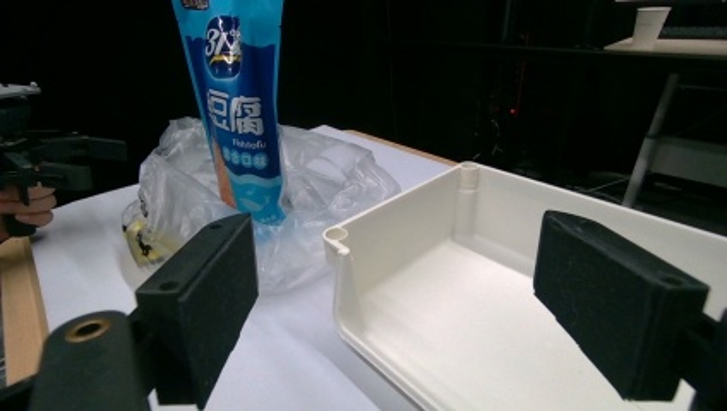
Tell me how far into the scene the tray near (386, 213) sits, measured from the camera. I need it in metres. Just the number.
0.319
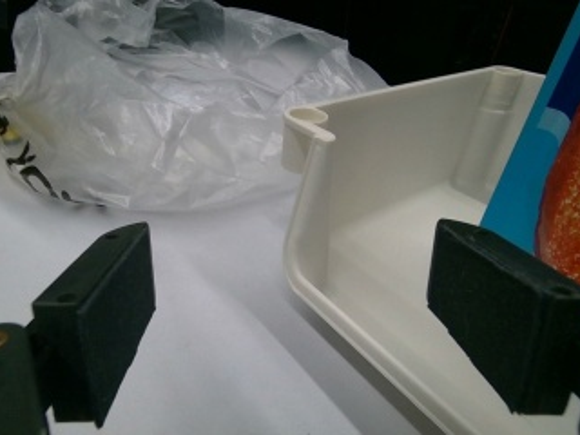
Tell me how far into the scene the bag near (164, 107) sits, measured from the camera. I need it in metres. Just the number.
0.202
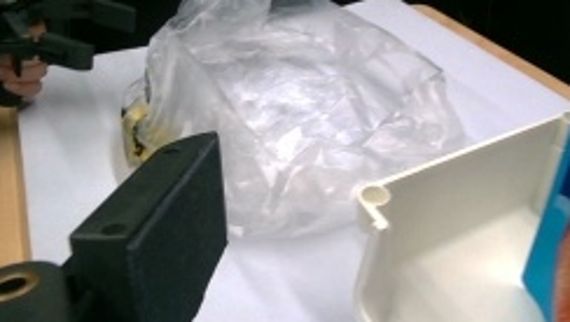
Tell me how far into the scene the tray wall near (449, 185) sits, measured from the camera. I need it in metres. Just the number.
0.329
